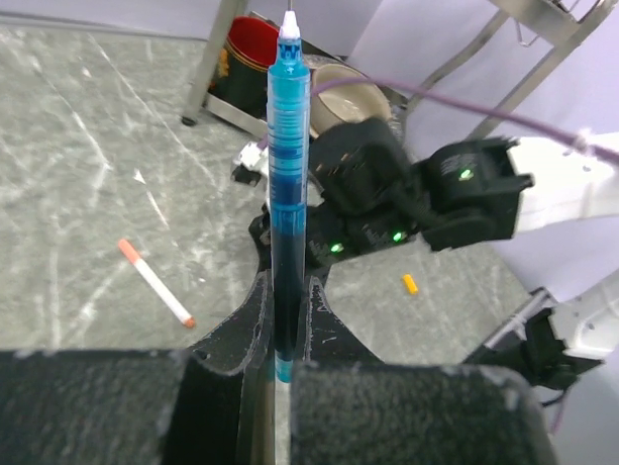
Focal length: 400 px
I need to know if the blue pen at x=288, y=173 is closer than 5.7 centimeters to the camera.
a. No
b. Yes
a. No
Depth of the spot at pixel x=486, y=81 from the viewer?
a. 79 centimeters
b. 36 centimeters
a. 79 centimeters
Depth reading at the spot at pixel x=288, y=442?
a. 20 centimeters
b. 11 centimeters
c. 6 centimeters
c. 6 centimeters
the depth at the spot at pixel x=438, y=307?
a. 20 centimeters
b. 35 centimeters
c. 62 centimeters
c. 62 centimeters
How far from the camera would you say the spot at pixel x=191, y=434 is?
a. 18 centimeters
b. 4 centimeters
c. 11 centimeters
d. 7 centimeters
b. 4 centimeters
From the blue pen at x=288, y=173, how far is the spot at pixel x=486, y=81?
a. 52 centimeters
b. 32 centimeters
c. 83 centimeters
c. 83 centimeters
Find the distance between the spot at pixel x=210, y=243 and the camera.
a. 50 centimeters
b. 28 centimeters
a. 50 centimeters
